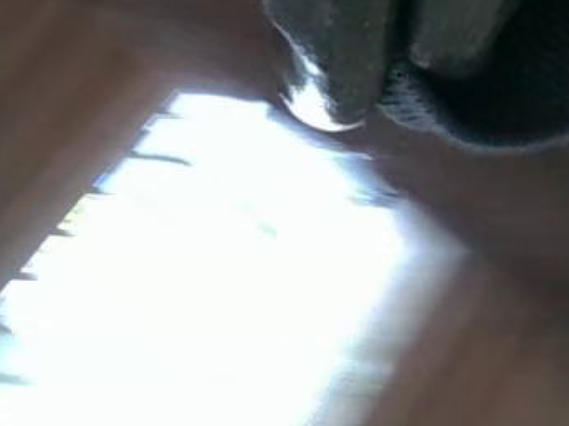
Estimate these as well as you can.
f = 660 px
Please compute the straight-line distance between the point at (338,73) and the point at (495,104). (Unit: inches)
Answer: 0.9 inches.
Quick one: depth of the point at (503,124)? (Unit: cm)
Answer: 8.7 centimetres.
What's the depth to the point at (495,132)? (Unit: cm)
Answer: 8.8 centimetres.
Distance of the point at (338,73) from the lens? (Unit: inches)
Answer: 3.0 inches.
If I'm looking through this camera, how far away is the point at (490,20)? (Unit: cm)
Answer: 6.4 centimetres.
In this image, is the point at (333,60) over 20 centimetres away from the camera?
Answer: No.
